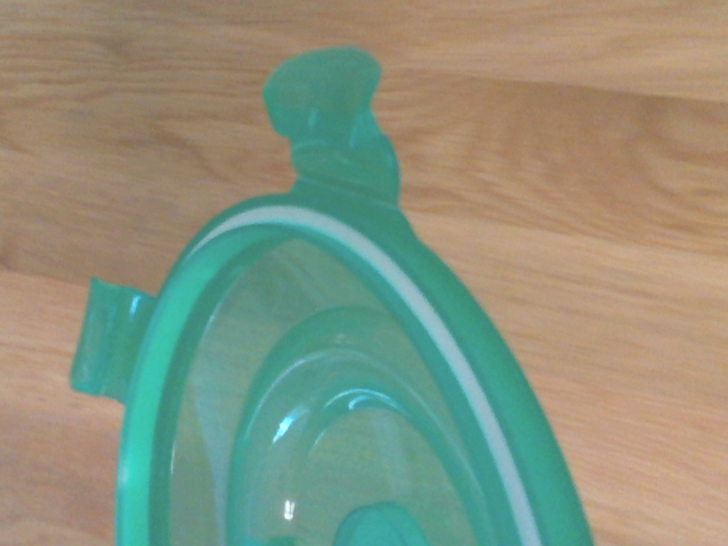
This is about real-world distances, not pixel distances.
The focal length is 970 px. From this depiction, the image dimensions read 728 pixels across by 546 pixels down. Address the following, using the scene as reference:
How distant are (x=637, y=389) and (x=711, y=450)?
1.30 inches

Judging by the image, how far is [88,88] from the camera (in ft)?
1.353

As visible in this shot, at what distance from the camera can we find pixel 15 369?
16.60 inches

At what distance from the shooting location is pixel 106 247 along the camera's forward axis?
41.1cm

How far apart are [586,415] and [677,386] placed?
0.034 meters

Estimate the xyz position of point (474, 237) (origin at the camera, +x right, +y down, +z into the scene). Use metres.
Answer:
(0.043, -0.014, 0.377)

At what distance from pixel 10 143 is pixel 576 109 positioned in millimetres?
240

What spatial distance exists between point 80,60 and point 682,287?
26.2 cm

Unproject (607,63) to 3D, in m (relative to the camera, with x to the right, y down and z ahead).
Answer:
(0.090, -0.078, 0.362)

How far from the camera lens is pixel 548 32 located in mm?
367

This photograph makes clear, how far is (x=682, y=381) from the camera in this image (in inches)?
14.22

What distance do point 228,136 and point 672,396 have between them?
0.201 m

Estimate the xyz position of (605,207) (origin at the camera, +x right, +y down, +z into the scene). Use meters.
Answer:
(0.090, -0.025, 0.365)

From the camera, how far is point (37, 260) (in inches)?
16.48

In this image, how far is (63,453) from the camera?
16.42 inches

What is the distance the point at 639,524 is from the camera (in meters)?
0.366

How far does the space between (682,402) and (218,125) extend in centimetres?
21.1

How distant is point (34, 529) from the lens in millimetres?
420
